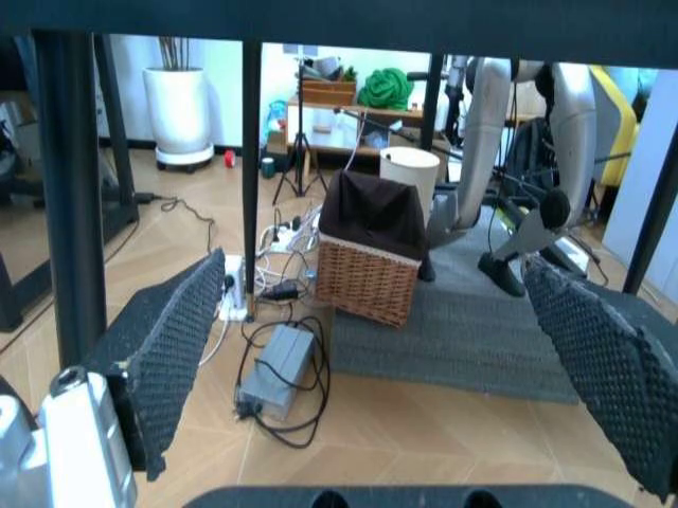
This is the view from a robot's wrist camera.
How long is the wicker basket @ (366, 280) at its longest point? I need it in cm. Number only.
28.1
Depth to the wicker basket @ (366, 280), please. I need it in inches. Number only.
40.1
